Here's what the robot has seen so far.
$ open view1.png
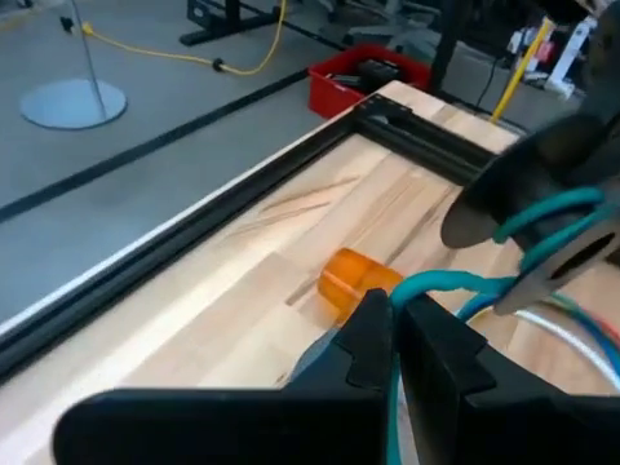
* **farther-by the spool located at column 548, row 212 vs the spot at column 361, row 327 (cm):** 8.1
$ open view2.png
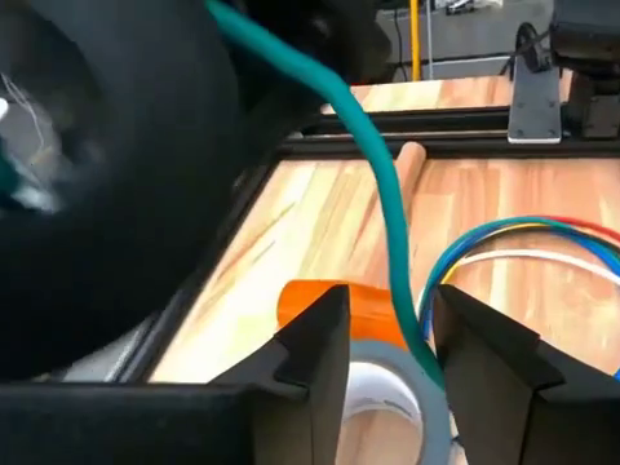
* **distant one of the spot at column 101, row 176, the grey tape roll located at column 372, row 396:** grey tape roll located at column 372, row 396
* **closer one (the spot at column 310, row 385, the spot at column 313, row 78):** spot at column 310, row 385
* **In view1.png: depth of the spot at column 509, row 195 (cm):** 17.3
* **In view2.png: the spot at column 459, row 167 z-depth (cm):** 44.4
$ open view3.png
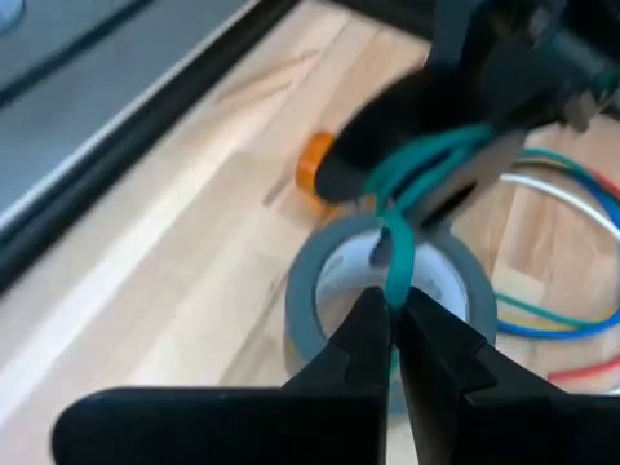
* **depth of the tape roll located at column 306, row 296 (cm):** 19.7
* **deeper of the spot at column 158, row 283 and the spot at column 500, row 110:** spot at column 158, row 283
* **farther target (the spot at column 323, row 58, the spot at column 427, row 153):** spot at column 323, row 58
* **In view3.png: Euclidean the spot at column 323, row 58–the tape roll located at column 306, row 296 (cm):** 28.6
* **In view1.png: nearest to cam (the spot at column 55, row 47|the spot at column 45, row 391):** spot at column 45, row 391
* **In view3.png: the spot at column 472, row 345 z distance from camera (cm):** 6.8
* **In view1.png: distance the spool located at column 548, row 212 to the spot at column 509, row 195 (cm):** 1.8
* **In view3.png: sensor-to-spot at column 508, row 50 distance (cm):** 13.1
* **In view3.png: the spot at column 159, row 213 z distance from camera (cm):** 30.3
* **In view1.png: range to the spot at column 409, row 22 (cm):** 251.2
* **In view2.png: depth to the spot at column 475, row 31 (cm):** 250.9
